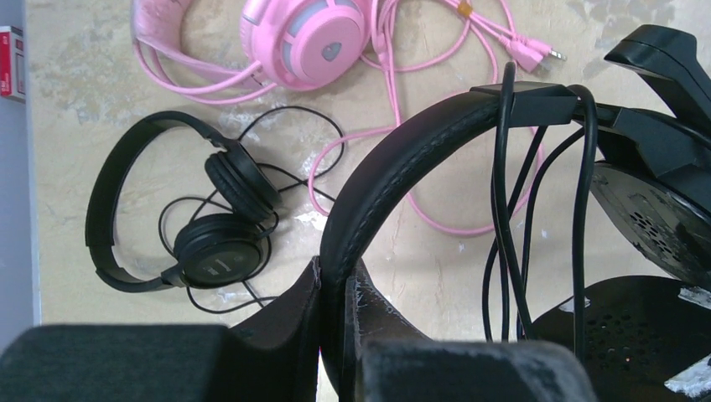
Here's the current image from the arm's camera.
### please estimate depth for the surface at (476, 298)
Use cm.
31.4

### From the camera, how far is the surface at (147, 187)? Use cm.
34.4

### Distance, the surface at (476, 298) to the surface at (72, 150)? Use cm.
41.2

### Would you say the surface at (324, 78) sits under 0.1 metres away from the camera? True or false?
False.

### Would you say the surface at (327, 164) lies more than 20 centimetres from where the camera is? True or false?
True.

